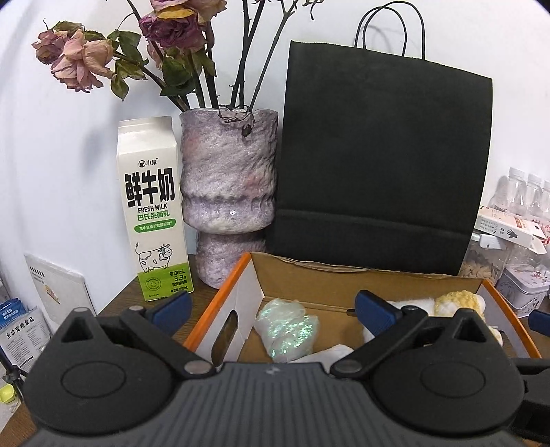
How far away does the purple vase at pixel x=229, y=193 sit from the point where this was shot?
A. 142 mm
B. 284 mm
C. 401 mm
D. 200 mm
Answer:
B.
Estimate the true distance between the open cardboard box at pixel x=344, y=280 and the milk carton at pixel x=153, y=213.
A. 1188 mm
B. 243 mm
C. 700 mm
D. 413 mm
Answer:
B.
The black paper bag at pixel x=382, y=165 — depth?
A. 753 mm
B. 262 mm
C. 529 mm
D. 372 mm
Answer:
B.
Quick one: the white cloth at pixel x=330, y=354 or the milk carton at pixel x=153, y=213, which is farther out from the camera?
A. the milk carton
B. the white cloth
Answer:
A.
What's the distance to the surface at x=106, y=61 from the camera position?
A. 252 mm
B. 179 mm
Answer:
B.
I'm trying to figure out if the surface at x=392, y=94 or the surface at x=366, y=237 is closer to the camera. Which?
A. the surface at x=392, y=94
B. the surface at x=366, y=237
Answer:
A.
